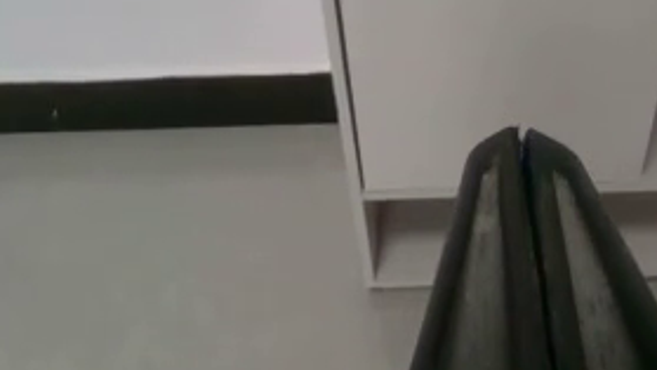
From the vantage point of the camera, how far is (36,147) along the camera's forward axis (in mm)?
1113

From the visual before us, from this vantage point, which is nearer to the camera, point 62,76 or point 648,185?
point 648,185

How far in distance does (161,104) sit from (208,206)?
6.63 inches

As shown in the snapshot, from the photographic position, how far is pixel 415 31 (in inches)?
24.68

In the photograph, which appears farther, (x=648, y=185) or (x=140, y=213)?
(x=140, y=213)

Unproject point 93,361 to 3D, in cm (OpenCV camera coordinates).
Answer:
(-24.4, 18.8, 87.5)

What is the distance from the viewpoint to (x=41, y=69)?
106.7cm

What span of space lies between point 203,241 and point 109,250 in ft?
0.360

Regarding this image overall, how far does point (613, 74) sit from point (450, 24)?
153 millimetres

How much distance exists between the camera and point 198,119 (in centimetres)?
109.0

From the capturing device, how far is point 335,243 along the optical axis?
3.083 feet

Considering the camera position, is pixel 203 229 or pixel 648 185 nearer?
pixel 648 185

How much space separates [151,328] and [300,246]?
0.612 feet

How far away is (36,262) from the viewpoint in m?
0.979

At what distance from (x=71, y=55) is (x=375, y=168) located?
505 mm

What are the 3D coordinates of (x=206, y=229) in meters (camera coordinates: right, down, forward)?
(-0.143, 0.054, 0.979)

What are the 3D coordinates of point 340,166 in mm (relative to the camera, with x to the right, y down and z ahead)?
(19, -25, 1020)

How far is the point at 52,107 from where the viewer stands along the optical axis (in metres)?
1.097

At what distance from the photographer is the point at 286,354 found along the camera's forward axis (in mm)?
847

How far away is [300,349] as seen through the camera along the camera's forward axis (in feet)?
2.779

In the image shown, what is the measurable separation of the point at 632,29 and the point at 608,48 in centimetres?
2.5
